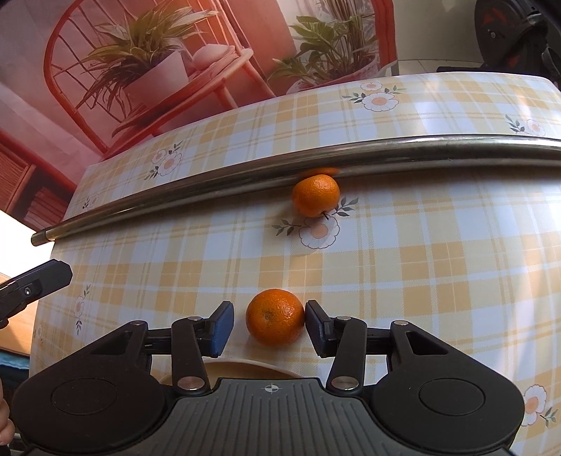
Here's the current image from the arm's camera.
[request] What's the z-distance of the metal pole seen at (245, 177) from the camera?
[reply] ~21.5 centimeters.
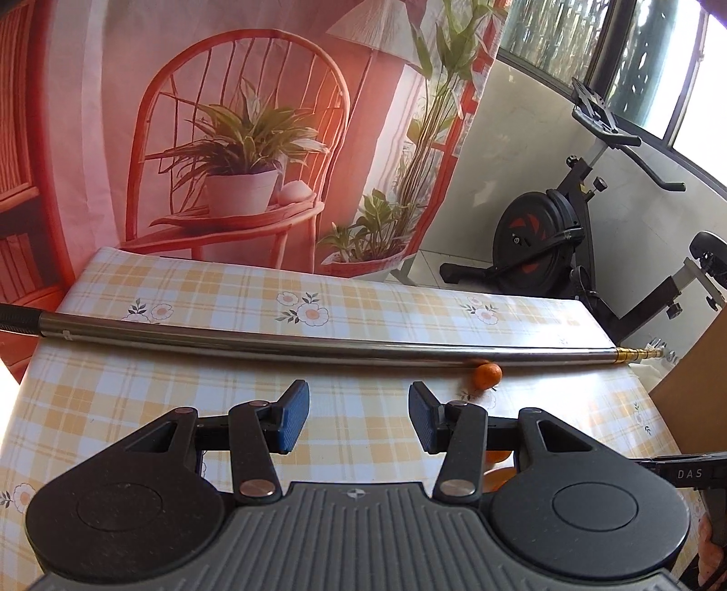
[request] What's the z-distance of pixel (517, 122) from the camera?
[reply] ~119.7 centimeters.
